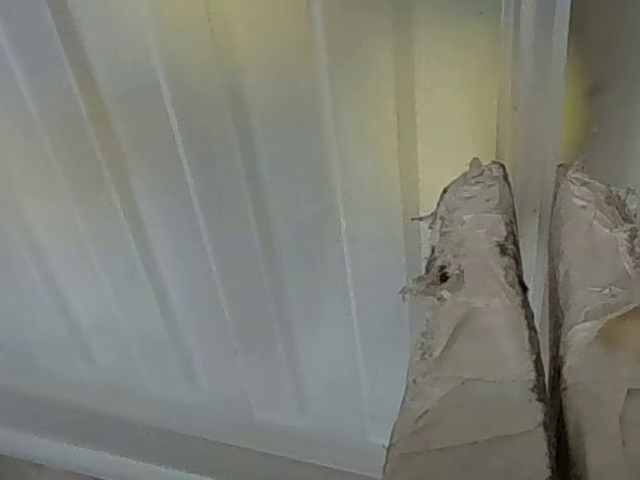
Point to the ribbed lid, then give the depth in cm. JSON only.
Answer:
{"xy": [152, 161], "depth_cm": 24.0}

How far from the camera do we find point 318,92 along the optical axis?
0.20 metres

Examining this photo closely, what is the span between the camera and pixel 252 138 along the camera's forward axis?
222 mm

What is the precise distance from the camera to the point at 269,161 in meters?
0.22

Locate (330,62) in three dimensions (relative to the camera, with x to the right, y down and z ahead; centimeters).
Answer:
(0.3, -5.1, 20.1)

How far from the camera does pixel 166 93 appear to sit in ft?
0.75

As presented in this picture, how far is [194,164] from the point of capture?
234mm

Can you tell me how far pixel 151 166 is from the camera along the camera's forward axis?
0.24 meters

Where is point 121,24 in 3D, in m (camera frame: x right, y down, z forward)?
(-0.058, -0.064, 0.222)

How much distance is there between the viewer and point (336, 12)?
0.19 m

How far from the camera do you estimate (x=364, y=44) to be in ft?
0.63
